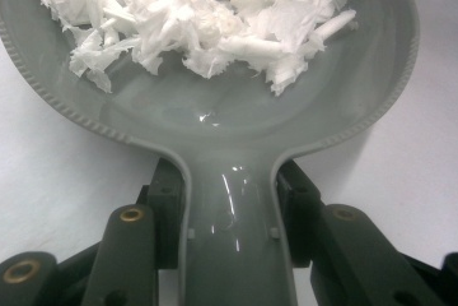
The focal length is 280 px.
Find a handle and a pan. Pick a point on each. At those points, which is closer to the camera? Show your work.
Handle: pixel (234, 255), depth: about 7.0 cm
Pan: pixel (228, 130), depth: about 11.6 cm
Compare the depths: 7.0 < 11.6
Closer to the camera: handle
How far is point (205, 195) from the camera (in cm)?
8.1
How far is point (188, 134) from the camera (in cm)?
11.2
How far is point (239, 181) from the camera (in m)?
0.082
